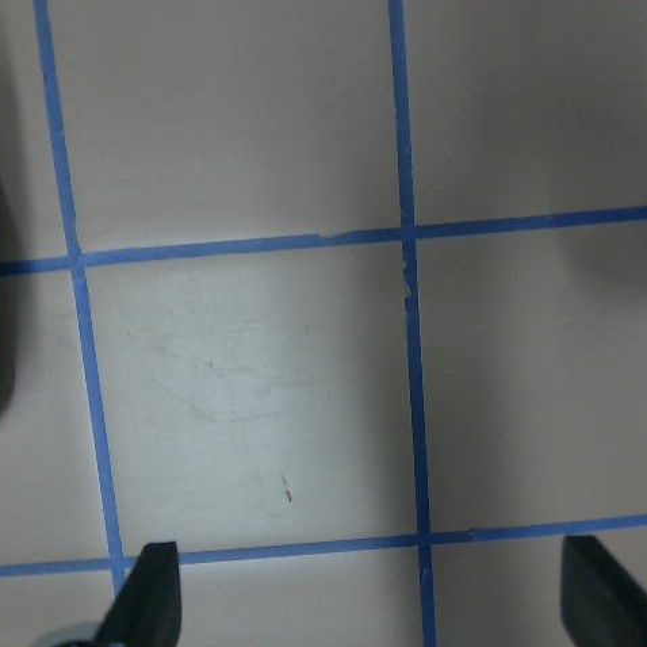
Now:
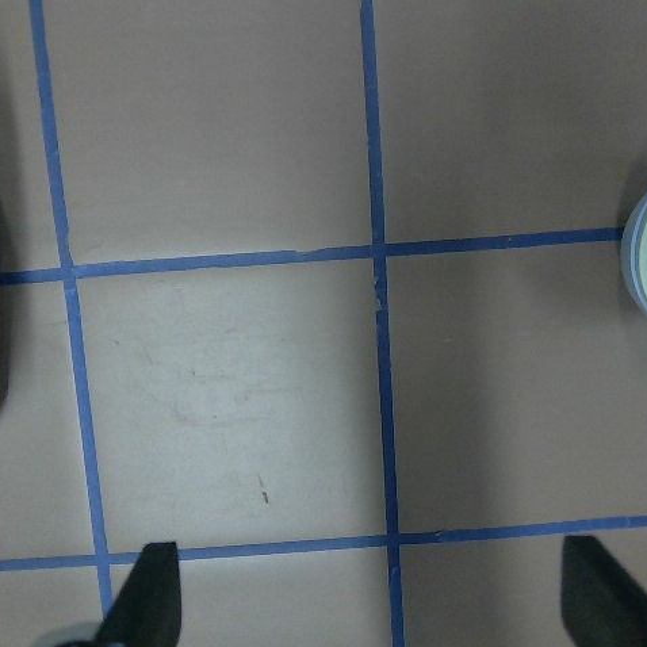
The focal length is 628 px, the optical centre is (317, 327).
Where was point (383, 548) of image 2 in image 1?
[414, 548]
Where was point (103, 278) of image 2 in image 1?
[114, 266]
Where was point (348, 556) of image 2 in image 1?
[376, 557]
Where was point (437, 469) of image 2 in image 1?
[471, 464]
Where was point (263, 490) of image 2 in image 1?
[286, 489]
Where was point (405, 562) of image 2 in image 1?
[437, 562]
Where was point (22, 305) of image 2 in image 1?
[27, 296]
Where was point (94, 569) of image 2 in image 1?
[108, 573]
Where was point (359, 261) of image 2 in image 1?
[387, 245]
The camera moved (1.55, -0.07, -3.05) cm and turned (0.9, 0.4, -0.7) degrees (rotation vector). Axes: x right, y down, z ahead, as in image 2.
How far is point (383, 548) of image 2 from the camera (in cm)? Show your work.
Same point in image 1: (414, 548)
Lens distortion: small
Corrected for the turn = (414, 548) rotated by (-0.9, -0.4, 0.7) degrees = (407, 560)
Shift in x = 407 - 383 = 24 px
Pixels from centre = 407 - 317 = 90 px
Depth = (focal length * move right - pixels from centre * move ahead) / shift = (628 * 1.55 - 90 * (-3.05)) / 24 = (973.4 - (-274.5)) / 24 = 1247.9 / 24 = 52.0 cm
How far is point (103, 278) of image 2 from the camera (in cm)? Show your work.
Same point in image 1: (114, 266)
Lens distortion: small
Corrected for the turn = (114, 266) rotated by (-0.9, -0.4, 0.7) degrees = (110, 273)
Shift in x = 110 - 103 = 7 px, too small to triangulate
Depth ≈ 48.7 cm
